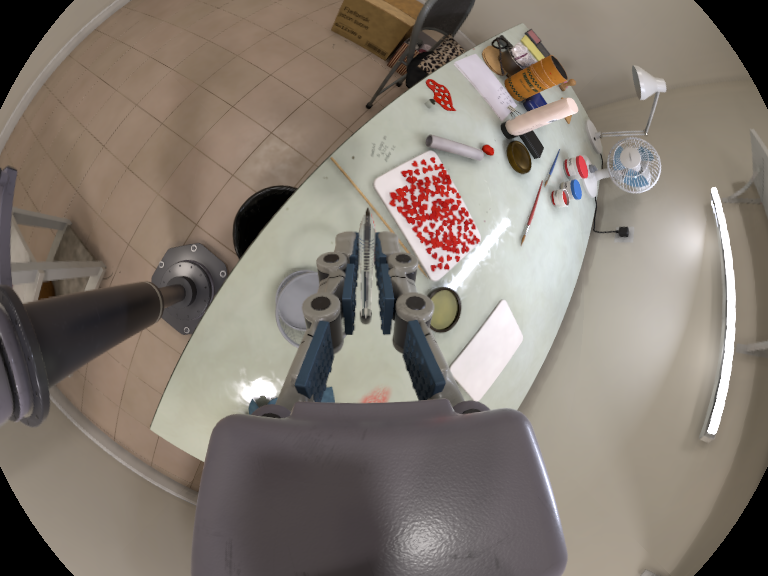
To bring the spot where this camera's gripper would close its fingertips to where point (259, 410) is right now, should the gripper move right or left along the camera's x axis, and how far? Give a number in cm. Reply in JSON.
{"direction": "left", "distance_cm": 2.5}

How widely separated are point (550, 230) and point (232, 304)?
2.351 feet

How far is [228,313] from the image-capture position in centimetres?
29.4

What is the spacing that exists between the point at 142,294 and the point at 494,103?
3.011ft

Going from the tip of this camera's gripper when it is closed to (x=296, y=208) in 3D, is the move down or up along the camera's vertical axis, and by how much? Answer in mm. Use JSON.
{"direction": "up", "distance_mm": 94}

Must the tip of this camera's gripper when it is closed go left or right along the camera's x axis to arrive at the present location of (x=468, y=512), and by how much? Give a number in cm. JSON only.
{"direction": "right", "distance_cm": 2.4}

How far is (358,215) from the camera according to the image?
35.6cm

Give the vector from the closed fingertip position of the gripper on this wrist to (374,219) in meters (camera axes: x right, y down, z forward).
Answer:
(-0.005, -0.088, 0.228)

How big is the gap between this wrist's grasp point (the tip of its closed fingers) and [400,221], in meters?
0.26

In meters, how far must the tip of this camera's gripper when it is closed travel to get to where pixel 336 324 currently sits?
0.05

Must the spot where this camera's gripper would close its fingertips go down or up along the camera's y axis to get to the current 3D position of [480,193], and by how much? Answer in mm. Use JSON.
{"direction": "up", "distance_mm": 170}

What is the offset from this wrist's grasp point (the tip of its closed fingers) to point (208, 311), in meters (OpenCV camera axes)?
(-0.223, 0.044, 0.143)

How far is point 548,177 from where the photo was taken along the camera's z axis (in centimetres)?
54.3

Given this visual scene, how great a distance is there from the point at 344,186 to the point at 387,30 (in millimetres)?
1299

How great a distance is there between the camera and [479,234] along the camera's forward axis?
446 millimetres

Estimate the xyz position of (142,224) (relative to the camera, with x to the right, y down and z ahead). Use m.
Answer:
(-1.025, -0.270, 0.713)

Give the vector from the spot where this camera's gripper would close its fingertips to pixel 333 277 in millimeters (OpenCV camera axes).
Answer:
(-13, 9, -28)

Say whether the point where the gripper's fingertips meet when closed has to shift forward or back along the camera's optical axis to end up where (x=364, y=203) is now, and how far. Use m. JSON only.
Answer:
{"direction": "forward", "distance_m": 0.219}

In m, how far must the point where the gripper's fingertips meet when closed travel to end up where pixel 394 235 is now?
0.02

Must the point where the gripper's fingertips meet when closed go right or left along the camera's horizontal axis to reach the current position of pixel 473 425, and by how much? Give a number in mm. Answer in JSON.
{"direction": "right", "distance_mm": 28}
